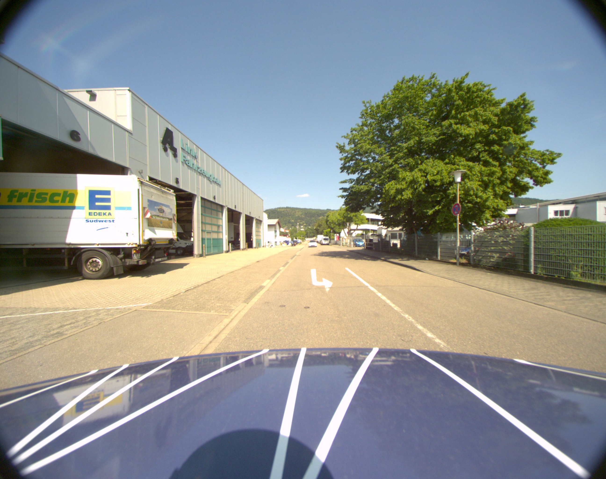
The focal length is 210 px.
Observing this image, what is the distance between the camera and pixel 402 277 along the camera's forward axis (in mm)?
9095

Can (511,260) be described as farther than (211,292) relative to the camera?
Yes

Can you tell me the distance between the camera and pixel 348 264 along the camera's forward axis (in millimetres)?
13523

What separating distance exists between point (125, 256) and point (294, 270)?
7231 mm

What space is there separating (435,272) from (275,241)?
42737 mm

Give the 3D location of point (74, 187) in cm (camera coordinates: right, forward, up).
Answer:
(-762, 707, 180)

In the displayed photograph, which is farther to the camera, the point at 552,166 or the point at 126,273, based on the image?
the point at 552,166

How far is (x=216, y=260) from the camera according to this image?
1564 centimetres

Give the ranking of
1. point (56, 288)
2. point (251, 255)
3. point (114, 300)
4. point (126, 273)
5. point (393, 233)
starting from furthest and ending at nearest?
point (393, 233) > point (251, 255) > point (126, 273) > point (56, 288) > point (114, 300)

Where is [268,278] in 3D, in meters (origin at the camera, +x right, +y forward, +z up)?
(-1.53, 9.19, -1.58)

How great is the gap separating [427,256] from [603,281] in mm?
9286

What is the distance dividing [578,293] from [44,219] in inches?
629

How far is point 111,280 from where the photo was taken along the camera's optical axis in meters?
8.02

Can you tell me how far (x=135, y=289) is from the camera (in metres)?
6.80

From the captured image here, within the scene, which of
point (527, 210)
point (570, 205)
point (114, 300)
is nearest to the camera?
point (114, 300)

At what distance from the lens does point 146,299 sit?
569 centimetres

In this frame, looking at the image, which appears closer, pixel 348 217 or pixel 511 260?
pixel 511 260

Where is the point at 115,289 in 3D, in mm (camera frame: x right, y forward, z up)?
(-5944, 6690, -1501)

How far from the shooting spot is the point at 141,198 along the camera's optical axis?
7.51 m

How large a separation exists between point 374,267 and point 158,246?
10.5m

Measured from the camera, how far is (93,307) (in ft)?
16.7

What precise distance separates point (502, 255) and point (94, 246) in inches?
608

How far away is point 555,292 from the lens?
590cm
